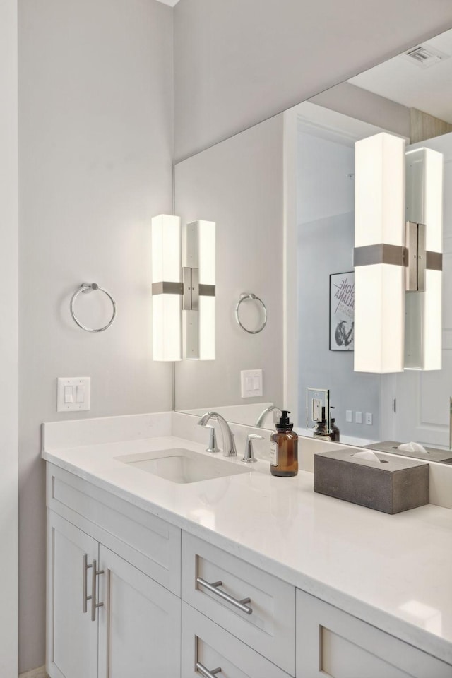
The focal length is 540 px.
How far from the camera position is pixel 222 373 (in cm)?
202

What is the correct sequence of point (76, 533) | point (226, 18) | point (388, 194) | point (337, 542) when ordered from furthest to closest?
point (226, 18), point (76, 533), point (388, 194), point (337, 542)

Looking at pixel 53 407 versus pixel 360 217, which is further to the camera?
pixel 53 407

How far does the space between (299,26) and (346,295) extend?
89 cm

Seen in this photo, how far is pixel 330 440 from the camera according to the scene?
5.02ft

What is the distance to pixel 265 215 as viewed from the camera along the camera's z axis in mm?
1791

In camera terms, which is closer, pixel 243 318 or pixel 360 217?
pixel 360 217

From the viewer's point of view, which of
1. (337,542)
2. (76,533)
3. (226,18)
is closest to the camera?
(337,542)

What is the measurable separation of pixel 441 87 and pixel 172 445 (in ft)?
4.74

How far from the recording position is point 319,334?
157cm

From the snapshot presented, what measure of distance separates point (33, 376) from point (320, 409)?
3.33 feet

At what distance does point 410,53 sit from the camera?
133cm

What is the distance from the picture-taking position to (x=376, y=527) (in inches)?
42.6

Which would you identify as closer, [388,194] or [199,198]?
[388,194]

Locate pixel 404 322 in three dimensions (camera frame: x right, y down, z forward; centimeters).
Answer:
(44, -4, 133)

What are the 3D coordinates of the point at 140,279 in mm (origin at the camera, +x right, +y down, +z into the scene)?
(-344, -241, 2170)

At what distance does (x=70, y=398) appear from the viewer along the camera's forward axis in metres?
1.97

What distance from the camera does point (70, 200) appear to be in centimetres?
199

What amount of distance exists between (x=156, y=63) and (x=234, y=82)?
473 mm

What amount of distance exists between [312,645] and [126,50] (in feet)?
7.09

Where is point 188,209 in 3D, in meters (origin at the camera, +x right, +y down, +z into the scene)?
(-0.15, -0.53, 2.18)

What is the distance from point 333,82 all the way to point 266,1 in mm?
485

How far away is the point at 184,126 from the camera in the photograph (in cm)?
223
